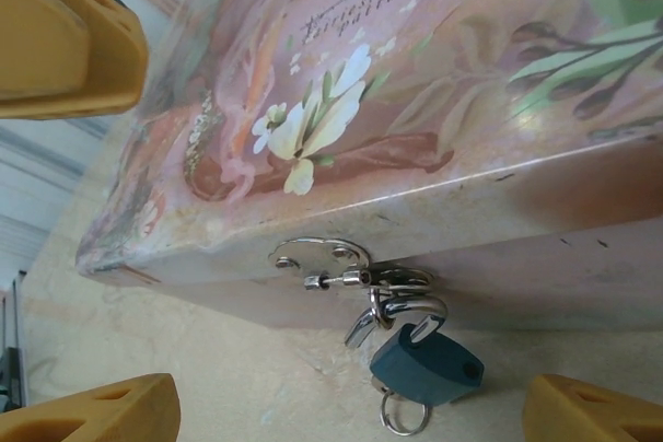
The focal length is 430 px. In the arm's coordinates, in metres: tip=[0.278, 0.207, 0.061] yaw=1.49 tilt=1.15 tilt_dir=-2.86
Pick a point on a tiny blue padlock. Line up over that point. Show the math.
Tiny blue padlock: pixel (427, 364)
Spot straight below the gripper: (458, 423)
Gap right in the image ≈ 0.008 m, after correcting for the viewing angle (in raw pixels, the point is left of the landing spot)
Gap up in the image ≈ 0.009 m
Image right, in the arm's axes = (cos(yaw), sin(yaw)) = (cos(1.49), sin(1.49)) = (0.081, 0.997)
Image up, in the arm's axes = (-sin(yaw), cos(yaw)) = (-0.997, 0.081)
Move = gap right * image right + gap up * image up = 0.008 * (0.081, 0.997) + 0.009 * (-0.997, 0.081) = (-0.008, 0.009) m
Target = tip + move = (0.278, 0.207) + (-0.008, 0.009) = (0.270, 0.216) m
Distance to move = sqrt((-0.008)^2 + 0.009^2) = 0.012 m
Lined up already (within 0.02 m)? 0.012 < 0.02, so yes
